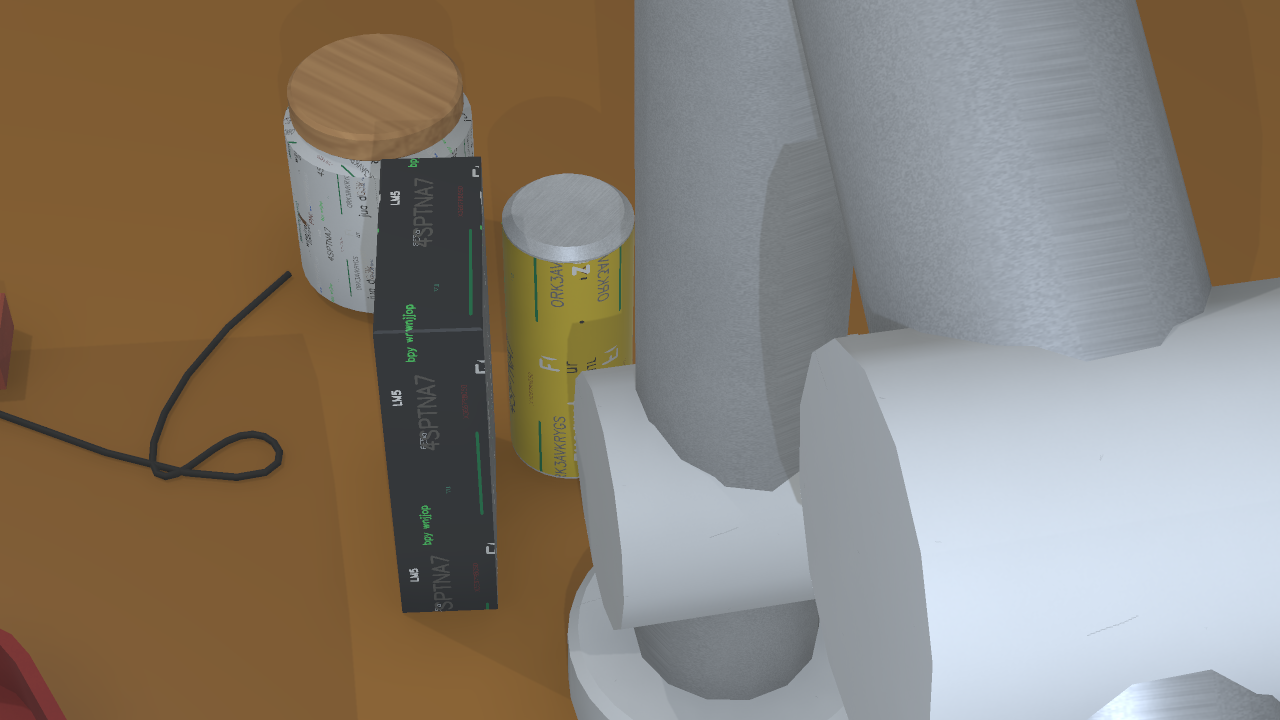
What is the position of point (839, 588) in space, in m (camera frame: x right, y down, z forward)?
(0.043, 0.049, 0.442)

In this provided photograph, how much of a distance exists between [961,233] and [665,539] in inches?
11.64

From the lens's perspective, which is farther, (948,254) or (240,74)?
(240,74)

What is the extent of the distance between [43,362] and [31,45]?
0.251 meters

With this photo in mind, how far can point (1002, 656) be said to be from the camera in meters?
0.381

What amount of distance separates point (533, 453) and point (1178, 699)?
0.517 m

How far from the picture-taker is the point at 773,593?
0.715m

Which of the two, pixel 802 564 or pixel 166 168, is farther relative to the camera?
pixel 166 168

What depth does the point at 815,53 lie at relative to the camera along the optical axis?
1.450 ft

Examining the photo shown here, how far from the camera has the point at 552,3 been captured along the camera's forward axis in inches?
45.33

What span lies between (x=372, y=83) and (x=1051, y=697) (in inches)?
23.45

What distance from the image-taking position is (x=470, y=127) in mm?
930

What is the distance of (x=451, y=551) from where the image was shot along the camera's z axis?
2.677 feet

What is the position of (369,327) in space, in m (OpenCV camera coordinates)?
(-0.127, -0.015, 0.962)

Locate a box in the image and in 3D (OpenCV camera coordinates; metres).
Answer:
(437, 381), at (-0.074, 0.008, 0.749)

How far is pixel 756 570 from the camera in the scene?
70.2 cm

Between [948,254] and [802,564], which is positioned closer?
[948,254]

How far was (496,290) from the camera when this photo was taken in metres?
0.982
